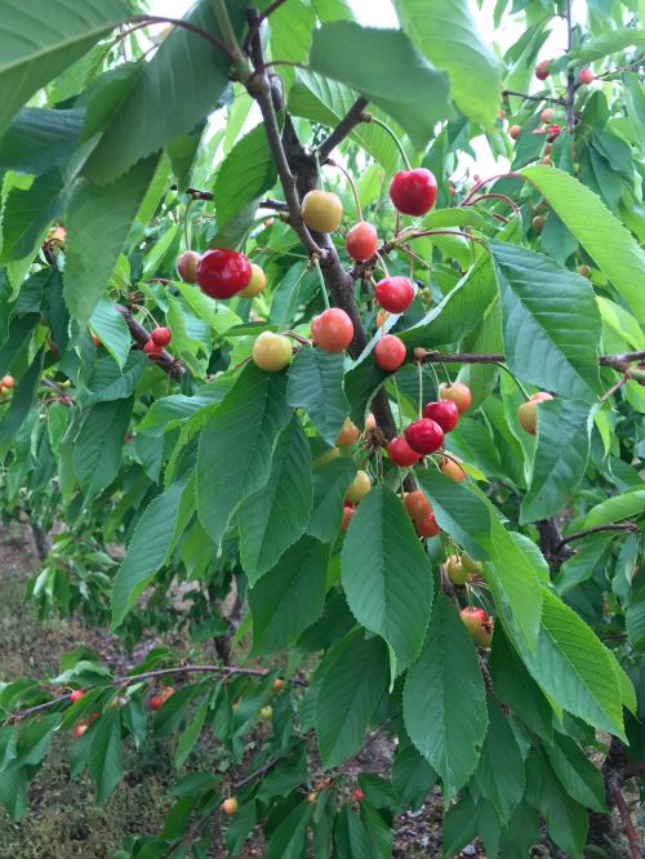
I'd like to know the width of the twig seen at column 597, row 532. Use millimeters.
approximately 5 mm

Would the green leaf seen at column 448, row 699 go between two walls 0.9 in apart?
no

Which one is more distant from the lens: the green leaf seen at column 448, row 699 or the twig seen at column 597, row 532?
the twig

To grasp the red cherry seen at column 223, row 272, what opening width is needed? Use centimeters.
approximately 2.2 cm

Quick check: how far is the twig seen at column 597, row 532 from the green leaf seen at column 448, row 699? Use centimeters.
approximately 24.7 cm

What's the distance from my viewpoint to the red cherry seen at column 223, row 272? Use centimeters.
approximately 48.0 cm

